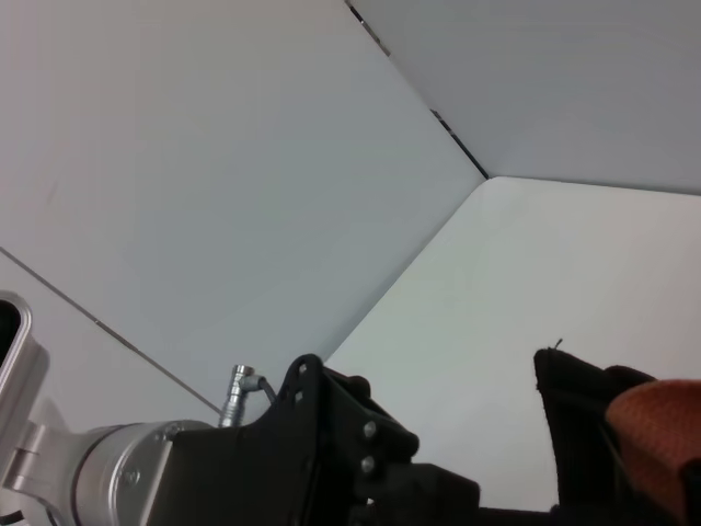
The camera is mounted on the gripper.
- What depth does the camera see point <369, 33> at?
- ~69.3 centimeters
- Along the viewing direction, how far away is point <280, 358>?
- ~73.1 centimeters
- camera to point <169, 361> distance pls
- ~68.3 centimeters
- what is distance between point <280, 358> and point <529, 176>
- ~33.2 centimeters
- What's the distance to point <596, 316> from the camera position?
- ~49.9 centimeters
- I'd like to know which is nearer the camera: point <682, 160> or point <529, 176>.
- point <682, 160>
- Point <101, 149> is how far from the camera?
- ~61.8 centimeters
